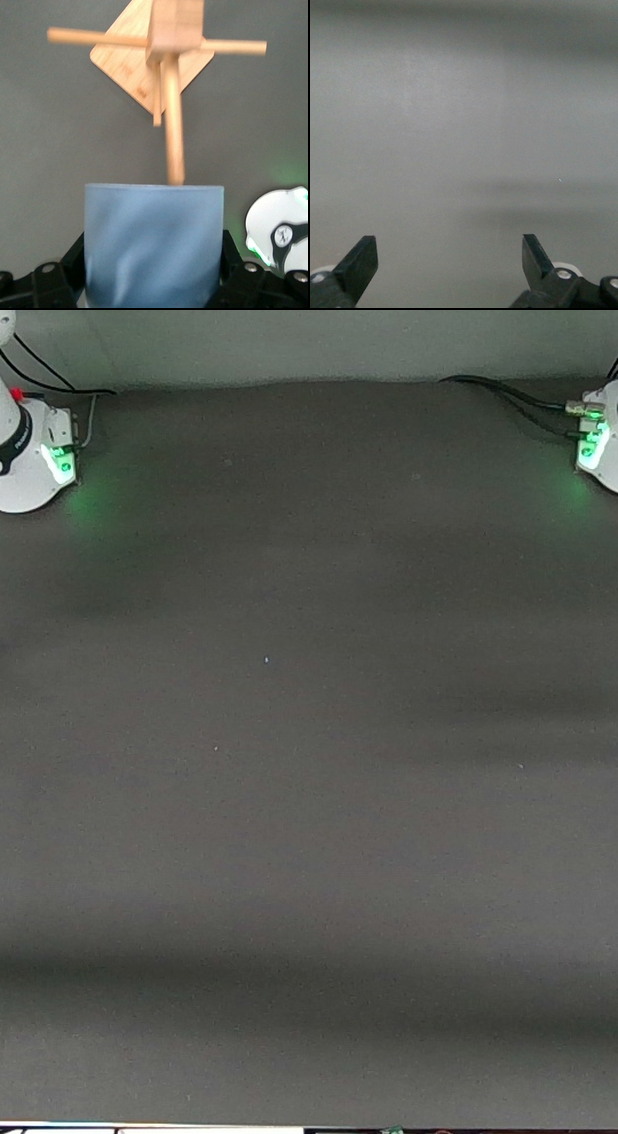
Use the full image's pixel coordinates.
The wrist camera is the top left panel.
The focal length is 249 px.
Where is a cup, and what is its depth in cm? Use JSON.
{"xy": [153, 217], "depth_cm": 9.8}
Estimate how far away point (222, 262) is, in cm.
12.9
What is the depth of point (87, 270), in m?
0.118
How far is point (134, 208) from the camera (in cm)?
9.9
